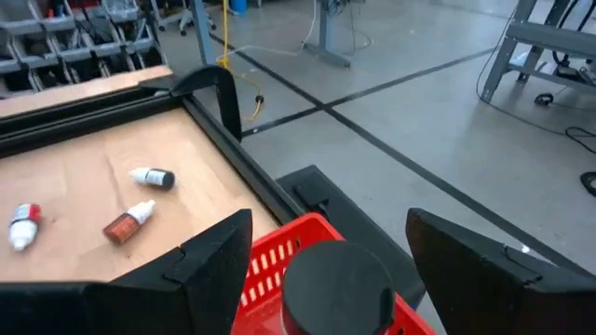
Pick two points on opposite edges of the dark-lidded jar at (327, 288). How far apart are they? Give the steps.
Real size: about 4.3 cm
Edge pixels: (283, 288), (392, 288)
Size in pixels = 392 - 283 = 109 px
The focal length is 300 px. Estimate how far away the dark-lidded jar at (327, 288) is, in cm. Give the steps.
Distance from the camera = focal length * real size / size in pixels = 300 * 4.3 / 109 = 11.8 cm
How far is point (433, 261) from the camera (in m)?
0.09
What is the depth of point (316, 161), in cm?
172.3
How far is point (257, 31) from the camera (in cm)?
361.0
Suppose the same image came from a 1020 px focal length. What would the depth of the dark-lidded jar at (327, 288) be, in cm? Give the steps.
Distance from the camera = focal length * real size / size in pixels = 1020 * 4.3 / 109 = 40.2 cm
